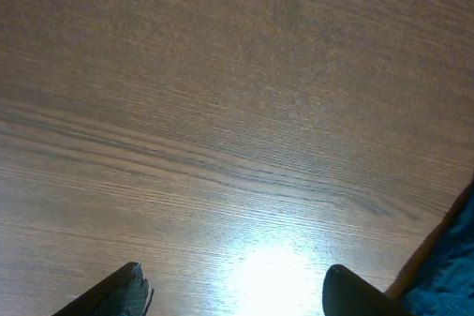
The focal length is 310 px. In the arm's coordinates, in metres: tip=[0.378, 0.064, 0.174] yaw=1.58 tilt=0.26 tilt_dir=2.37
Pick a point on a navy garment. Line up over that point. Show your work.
Navy garment: at (470, 295)
Spot straight below the gripper: (196, 158)
Offset right in the image ≈ 0.312 m
Offset up in the image ≈ -0.171 m
Image right, in the arm's axes = (cos(yaw), sin(yaw)) = (cos(1.58), sin(1.58)) = (-0.009, 1.000)
Image up, in the arm's axes = (-sin(yaw), cos(yaw)) = (-1.000, -0.009)
Move = offset right × image right + offset up × image up = 0.312 × (-0.009, 1.000) + (-0.171) × (-1.000, -0.009) = (0.168, 0.314) m
Goal = tip + move = (0.378, 0.064) + (0.168, 0.314) = (0.546, 0.378) m
Length of the move = √(0.168² + 0.314²) = 0.356 m
Lined up before moving (within 0.02 m)? 0.356 ≥ 0.02, so no
